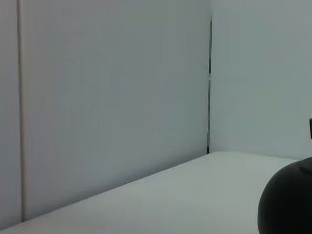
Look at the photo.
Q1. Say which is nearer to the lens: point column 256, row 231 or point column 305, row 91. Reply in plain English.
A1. Depth-wise, of point column 256, row 231 and point column 305, row 91, the nearer is point column 256, row 231.

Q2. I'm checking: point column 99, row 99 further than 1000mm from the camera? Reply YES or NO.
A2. NO

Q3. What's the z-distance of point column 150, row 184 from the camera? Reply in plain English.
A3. The distance from the camera to point column 150, row 184 is 769mm.

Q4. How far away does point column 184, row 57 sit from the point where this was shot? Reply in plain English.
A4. Point column 184, row 57 sits 878mm from the camera.

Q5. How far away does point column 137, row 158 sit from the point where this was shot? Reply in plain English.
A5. The distance from the camera to point column 137, row 158 is 799mm.

